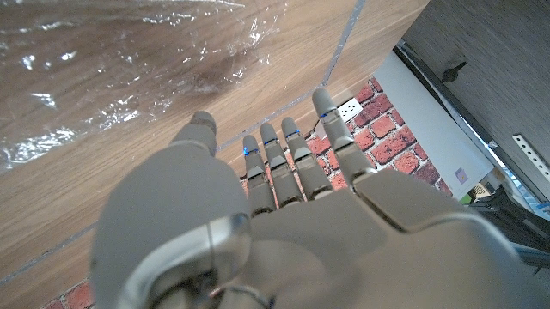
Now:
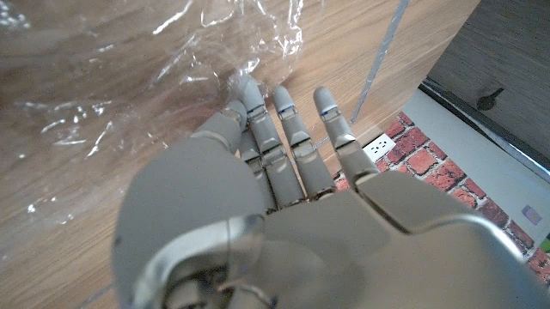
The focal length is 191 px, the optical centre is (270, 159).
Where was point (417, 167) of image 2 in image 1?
[378, 132]
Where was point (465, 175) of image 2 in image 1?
[415, 140]
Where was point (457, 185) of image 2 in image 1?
[407, 149]
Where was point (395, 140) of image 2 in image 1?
[363, 105]
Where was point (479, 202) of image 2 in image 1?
[421, 163]
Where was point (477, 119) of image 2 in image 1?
[439, 90]
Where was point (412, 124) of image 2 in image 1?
[381, 90]
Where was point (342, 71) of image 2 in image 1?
[314, 34]
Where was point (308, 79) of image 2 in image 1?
[280, 40]
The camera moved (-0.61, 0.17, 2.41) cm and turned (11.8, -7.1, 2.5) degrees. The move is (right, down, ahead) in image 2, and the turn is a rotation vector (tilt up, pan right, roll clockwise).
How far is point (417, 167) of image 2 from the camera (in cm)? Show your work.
Match in image 1: (378, 132)
Lens distortion: small
Without the rotation = (378, 132) rotated by (-11.8, 7.1, -2.5) degrees = (410, 165)
Shift in x = 410 − 417 = -7 px, too small to triangulate
Depth ≈ 60.3 cm
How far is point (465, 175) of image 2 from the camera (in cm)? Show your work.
Match in image 1: (415, 140)
Lens distortion: small
Without the rotation = (415, 140) rotated by (-11.8, 7.1, -2.5) degrees = (456, 172)
Shift in x = 456 − 465 = -9 px, too small to triangulate
Depth ≈ 58.6 cm
